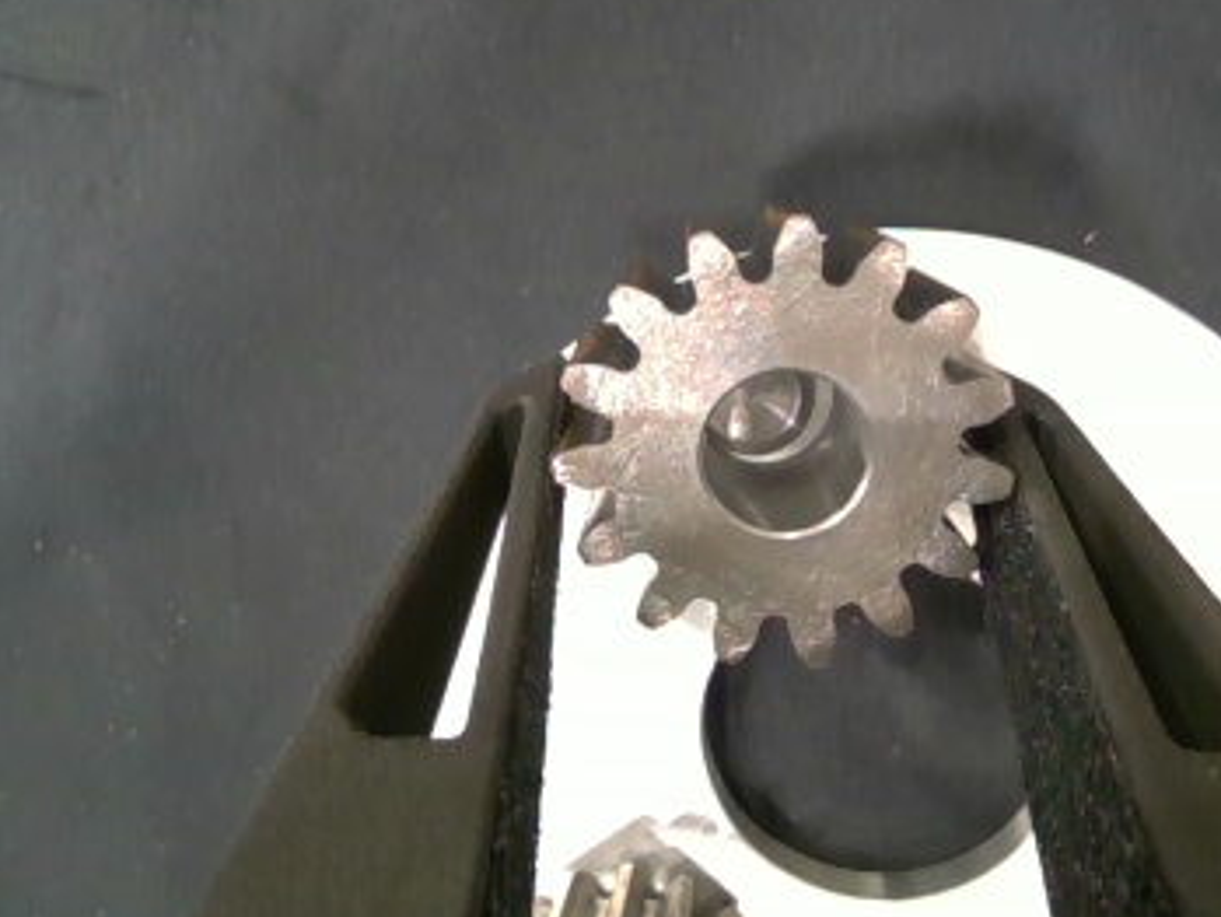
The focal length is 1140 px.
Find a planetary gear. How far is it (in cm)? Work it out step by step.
Location: (781, 467)
Edge pixels: (781, 225), (781, 617)
Span in pixels = 617 - 225 = 392 px
Physical span: about 3.7 cm
Depth = focal length * physical span / span in pixels = 1140 * 3.7 / 392 = 10.8 cm
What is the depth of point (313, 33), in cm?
15.5
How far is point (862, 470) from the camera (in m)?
0.10
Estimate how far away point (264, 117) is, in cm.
15.7
